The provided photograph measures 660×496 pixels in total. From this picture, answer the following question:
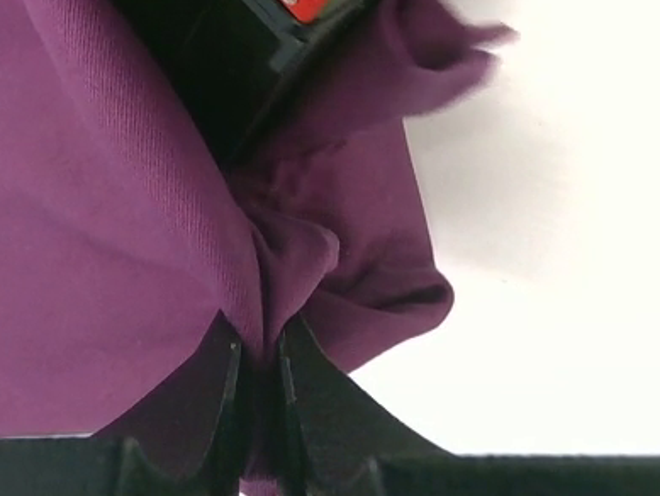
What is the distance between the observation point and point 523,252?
21.6cm

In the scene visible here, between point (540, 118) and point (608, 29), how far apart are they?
2.9cm

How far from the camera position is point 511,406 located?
236 millimetres

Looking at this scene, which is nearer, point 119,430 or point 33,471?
point 33,471

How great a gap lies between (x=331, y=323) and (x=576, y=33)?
10.8 centimetres

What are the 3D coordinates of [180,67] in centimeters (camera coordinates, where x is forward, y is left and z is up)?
(14.1, 3.3, 4.0)

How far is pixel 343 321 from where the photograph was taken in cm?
16.3

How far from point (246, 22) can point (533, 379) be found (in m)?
0.161

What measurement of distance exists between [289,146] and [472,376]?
118mm

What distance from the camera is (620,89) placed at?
0.191m

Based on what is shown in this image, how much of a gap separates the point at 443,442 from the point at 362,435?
0.597ft

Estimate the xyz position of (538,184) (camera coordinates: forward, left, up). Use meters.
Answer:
(0.207, -0.063, 0.019)

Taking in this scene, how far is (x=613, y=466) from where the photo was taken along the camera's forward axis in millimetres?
35

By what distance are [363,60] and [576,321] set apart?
11.9 centimetres

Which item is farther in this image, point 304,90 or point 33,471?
point 304,90

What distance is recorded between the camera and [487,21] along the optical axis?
0.643 feet

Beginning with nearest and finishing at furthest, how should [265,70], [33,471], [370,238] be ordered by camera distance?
1. [33,471]
2. [265,70]
3. [370,238]

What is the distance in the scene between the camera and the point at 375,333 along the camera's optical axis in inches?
6.56

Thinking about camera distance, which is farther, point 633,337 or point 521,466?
point 633,337

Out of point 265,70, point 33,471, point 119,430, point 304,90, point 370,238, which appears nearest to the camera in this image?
point 33,471

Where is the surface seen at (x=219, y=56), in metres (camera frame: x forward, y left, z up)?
(0.132, 0.023, 0.039)

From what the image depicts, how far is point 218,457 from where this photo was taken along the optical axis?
6.7 cm

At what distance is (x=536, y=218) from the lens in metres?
0.211
